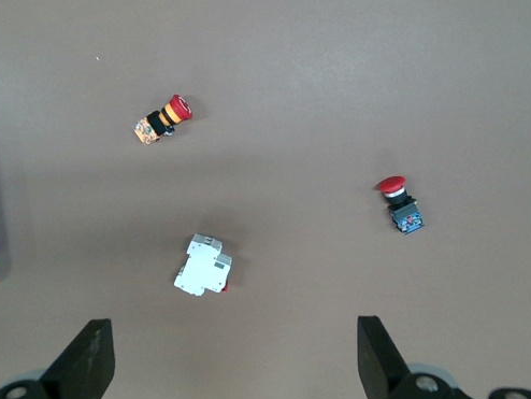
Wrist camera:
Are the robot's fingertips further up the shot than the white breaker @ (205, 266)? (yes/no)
No.
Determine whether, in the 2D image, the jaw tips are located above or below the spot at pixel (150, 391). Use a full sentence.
In the 2D image, the jaw tips are above the spot at pixel (150, 391).
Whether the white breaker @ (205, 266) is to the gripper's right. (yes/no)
no
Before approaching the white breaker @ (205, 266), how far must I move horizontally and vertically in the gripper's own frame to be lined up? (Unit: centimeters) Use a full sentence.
To line the gripper up with the white breaker @ (205, 266) in its own frame, it should move 6.6 centimeters left and 12.0 centimeters down.
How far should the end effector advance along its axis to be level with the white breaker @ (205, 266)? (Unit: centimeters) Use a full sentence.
The white breaker @ (205, 266) lies ahead of the gripper tips, along the gripper axis, by 41.6 centimeters.
